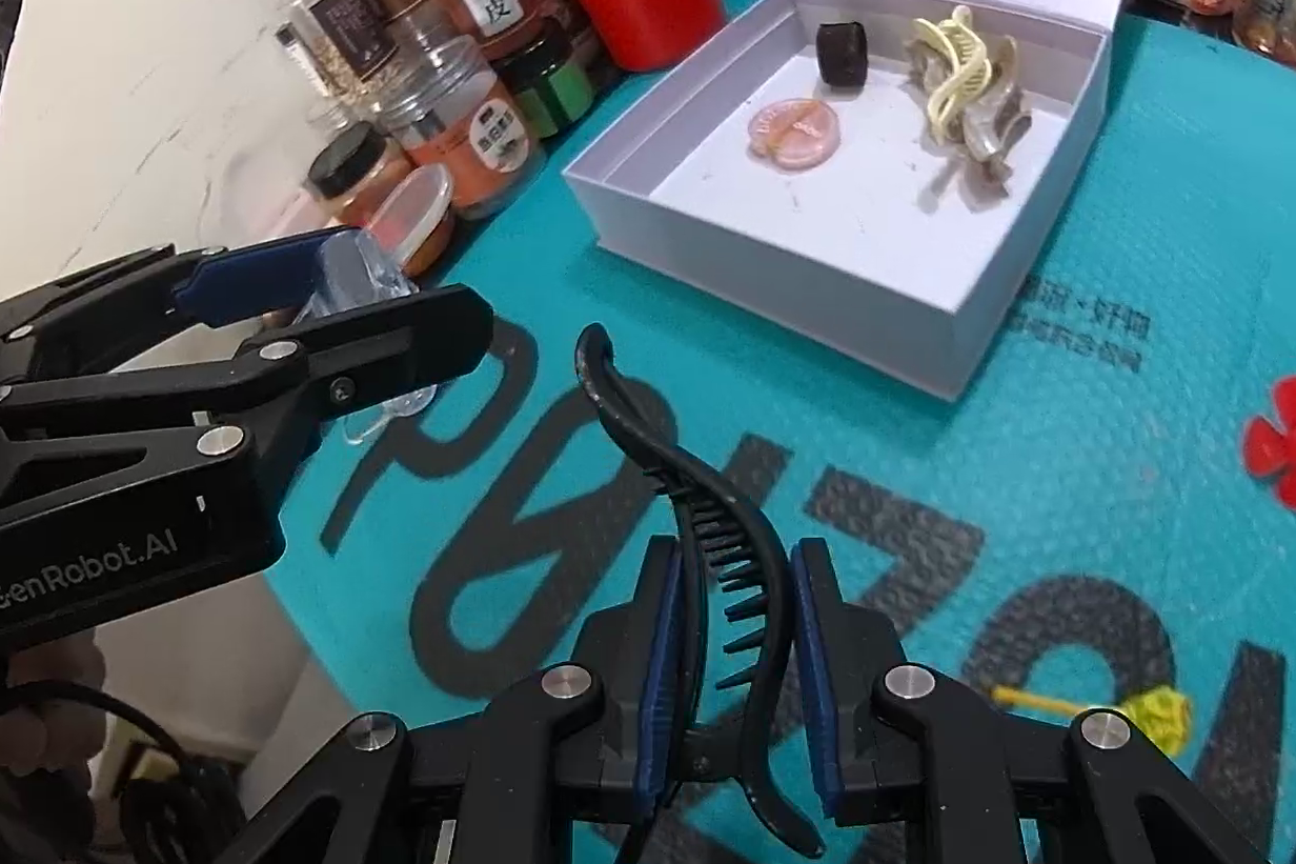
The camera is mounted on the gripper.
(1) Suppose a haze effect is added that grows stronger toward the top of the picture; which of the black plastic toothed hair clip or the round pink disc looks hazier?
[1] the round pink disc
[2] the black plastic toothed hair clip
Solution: [1] the round pink disc
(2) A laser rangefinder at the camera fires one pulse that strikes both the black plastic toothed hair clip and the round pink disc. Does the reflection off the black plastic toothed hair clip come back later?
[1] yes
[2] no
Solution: [2] no
